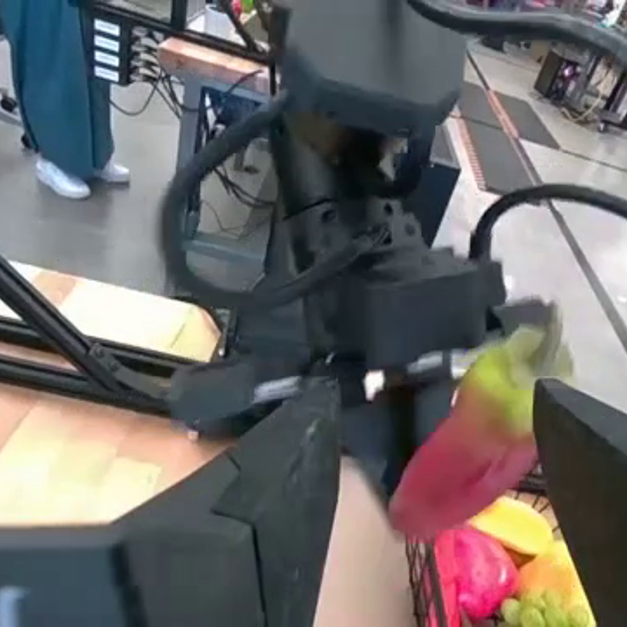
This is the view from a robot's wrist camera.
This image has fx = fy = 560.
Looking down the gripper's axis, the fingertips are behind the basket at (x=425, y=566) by 292mm.
